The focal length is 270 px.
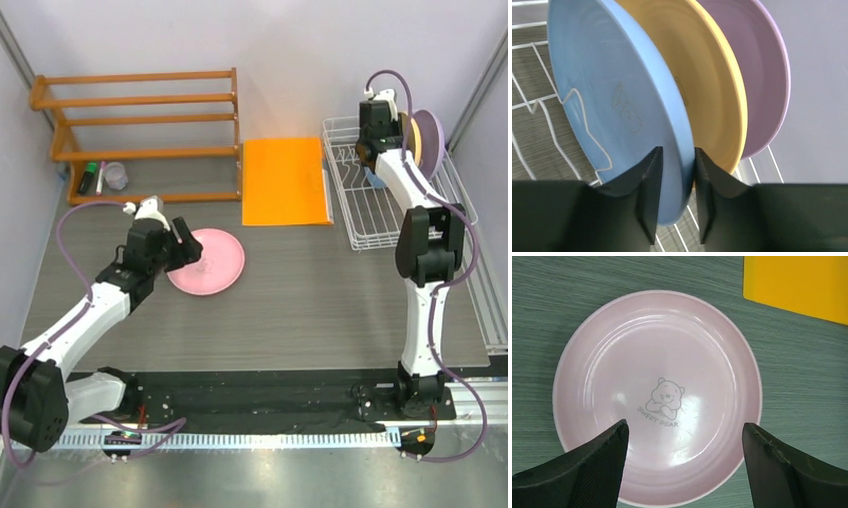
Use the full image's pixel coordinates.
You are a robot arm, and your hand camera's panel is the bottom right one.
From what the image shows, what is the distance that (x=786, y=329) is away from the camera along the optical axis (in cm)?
33.9

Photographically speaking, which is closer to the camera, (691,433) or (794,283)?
(691,433)

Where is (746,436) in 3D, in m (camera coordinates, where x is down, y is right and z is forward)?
(0.029, 0.035, 0.137)

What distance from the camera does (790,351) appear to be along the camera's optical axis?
1.112 ft

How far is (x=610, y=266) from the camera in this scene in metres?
0.260

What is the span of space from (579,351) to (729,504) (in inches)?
8.80

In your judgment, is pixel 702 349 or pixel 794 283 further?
pixel 794 283

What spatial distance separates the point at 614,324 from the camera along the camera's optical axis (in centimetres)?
24.2

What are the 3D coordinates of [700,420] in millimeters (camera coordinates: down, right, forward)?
(40, 22, 274)

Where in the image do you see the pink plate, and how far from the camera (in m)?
(657,400), 0.262 m

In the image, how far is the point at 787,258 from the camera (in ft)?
1.131

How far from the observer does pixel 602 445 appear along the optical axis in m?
0.105

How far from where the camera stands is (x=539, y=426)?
8.93 inches

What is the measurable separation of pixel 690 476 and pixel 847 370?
0.287 m

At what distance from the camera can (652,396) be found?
0.854ft

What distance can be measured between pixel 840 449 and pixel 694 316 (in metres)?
0.288

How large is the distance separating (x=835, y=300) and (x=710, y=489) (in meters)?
0.319

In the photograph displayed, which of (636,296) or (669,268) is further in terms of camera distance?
(669,268)
